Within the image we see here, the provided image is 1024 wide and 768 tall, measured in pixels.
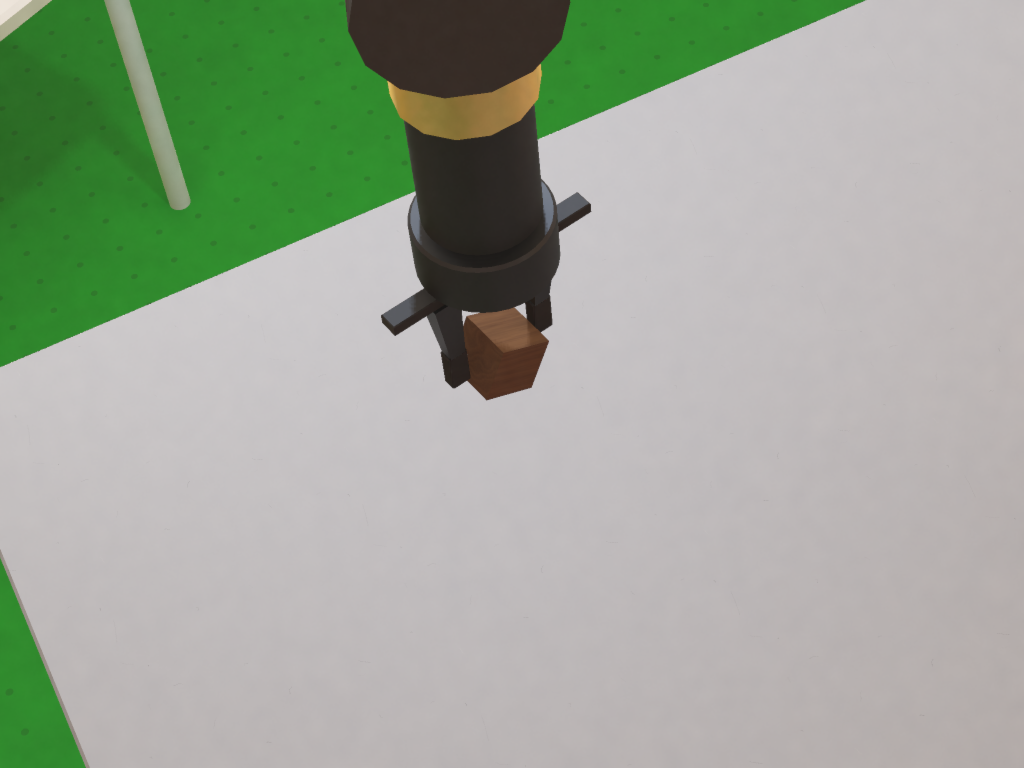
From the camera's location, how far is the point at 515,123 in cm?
70.5

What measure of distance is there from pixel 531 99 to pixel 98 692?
19.62 inches

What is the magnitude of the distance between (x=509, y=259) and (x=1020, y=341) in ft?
1.62

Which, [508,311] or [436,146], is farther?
[508,311]

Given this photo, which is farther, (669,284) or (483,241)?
(669,284)

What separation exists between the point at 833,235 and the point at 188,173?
1.51m

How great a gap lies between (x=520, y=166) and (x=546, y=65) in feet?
6.37

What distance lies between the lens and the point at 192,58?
2691mm

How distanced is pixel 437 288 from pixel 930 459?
43.1cm

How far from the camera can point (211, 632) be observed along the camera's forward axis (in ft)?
3.48

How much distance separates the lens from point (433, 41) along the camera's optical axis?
64.0 centimetres

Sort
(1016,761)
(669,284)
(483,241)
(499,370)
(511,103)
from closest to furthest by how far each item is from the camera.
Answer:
1. (511,103)
2. (483,241)
3. (499,370)
4. (1016,761)
5. (669,284)

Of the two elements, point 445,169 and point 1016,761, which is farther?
point 1016,761

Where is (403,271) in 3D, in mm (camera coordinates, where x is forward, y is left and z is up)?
(1210, 69, 72)

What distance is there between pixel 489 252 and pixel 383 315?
0.06 m

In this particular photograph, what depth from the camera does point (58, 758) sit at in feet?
6.72

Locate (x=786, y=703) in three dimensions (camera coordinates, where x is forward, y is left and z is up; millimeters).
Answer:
(1011, -146, -170)

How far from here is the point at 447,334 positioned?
80.1cm

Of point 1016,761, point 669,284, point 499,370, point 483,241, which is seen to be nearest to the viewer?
point 483,241

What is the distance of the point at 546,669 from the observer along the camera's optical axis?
1.03 m

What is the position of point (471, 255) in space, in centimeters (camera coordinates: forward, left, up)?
(75.7, 1.6, 5.1)

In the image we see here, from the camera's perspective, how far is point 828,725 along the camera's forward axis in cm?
100.1

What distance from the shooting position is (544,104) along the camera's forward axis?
258.6cm
